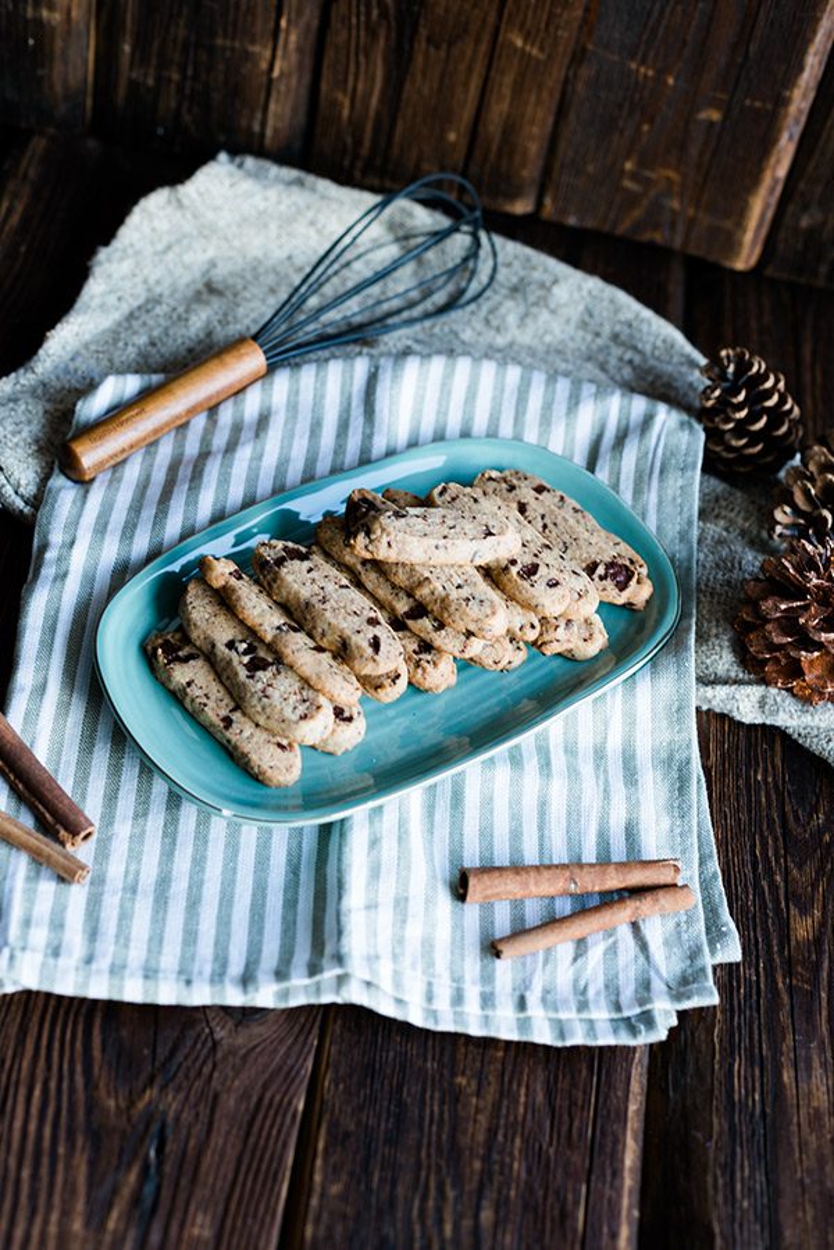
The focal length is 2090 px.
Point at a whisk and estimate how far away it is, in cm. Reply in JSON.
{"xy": [321, 314], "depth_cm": 90.2}
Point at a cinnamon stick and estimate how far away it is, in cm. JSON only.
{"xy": [563, 879], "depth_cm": 73.7}
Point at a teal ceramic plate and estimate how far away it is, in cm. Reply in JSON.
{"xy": [417, 714], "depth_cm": 77.3}
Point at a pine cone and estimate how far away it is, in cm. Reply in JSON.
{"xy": [747, 415], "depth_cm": 88.1}
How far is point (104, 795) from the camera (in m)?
0.739
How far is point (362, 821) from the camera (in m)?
0.742
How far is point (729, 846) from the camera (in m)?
0.789
